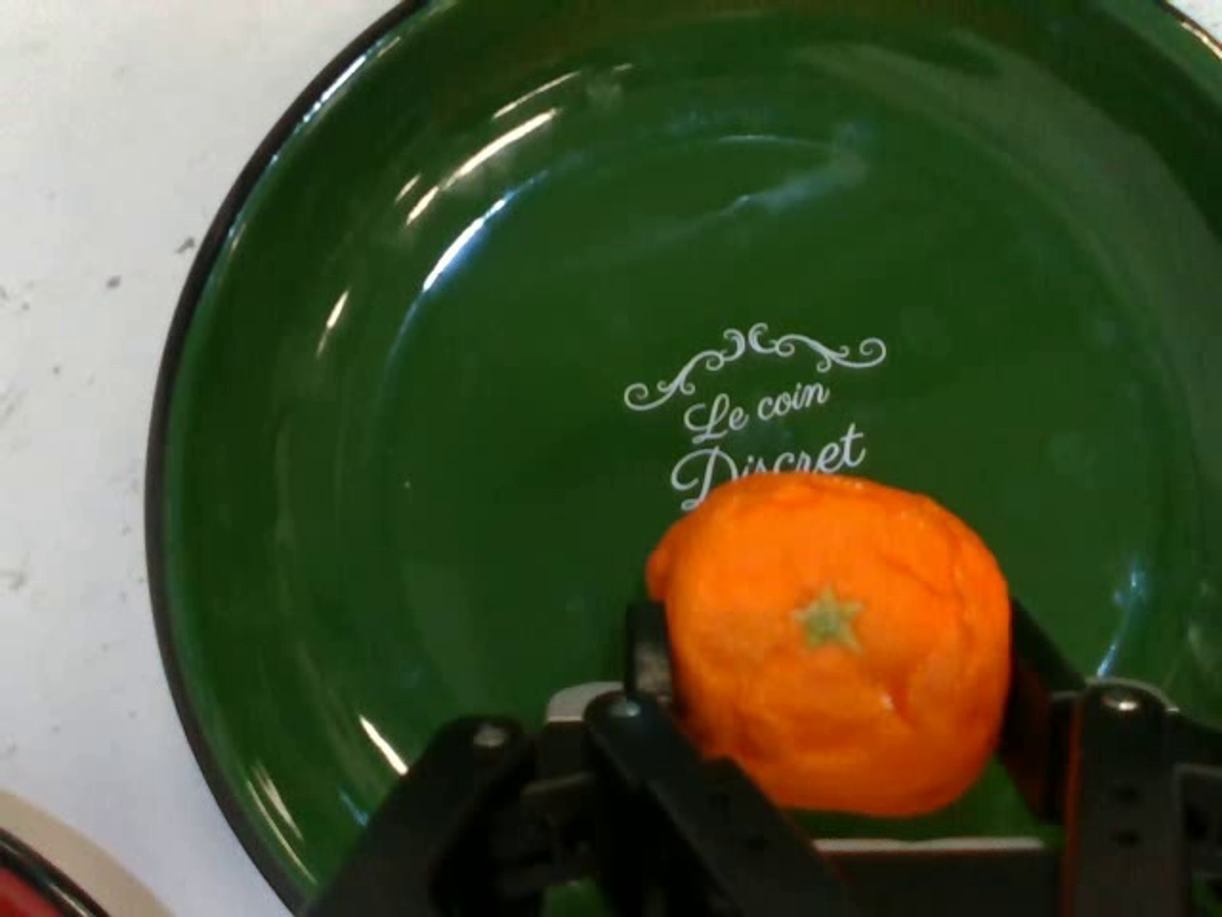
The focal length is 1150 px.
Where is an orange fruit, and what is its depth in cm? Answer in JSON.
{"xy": [837, 610], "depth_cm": 15.9}
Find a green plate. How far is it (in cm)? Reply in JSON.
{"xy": [566, 266], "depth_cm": 24.3}
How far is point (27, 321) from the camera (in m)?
0.26
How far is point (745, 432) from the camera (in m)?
0.23
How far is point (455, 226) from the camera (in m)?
0.24
